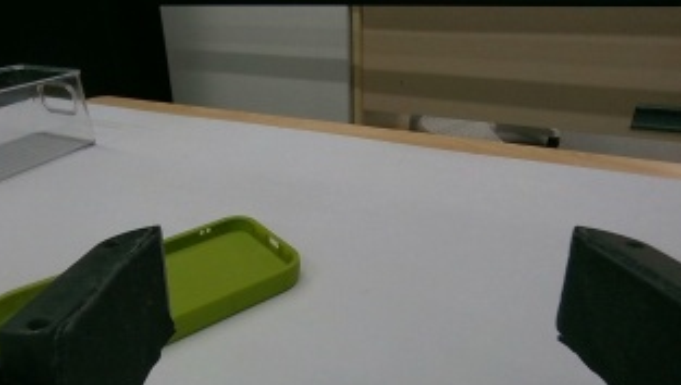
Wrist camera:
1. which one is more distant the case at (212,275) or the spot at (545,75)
The spot at (545,75)
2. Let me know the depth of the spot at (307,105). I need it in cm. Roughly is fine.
165 centimeters
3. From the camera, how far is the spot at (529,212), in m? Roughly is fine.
0.33 meters
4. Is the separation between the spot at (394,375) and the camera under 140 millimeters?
No
